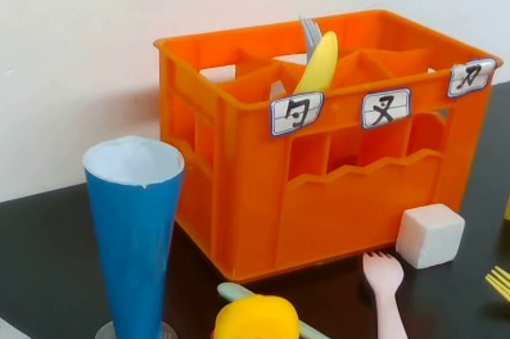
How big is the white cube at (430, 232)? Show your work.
Actual span: about 4.7 cm
Edges: (422, 267), (437, 204)
Apparent span = sqrt((437 - 422)^2 + (267 - 204)^2) = 65 px
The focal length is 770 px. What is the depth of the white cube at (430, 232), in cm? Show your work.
Distance = focal length * actual span / apparent span = 770 * 4.7 / 65 = 55.7 cm
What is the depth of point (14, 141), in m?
0.61
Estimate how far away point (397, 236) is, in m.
0.57
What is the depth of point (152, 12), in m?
0.60
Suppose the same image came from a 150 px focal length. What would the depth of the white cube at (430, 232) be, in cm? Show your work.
Distance = focal length * actual span / apparent span = 150 * 4.7 / 65 = 10.8 cm
